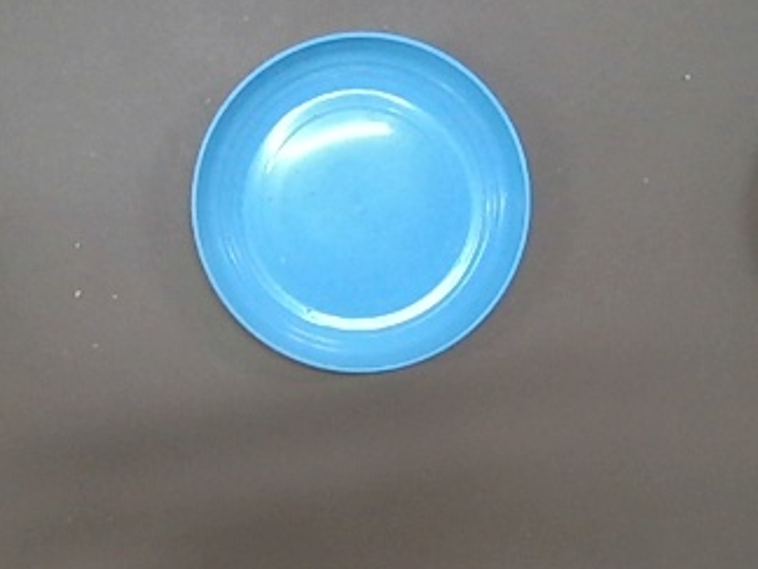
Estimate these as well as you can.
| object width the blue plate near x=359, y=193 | 198 millimeters. |
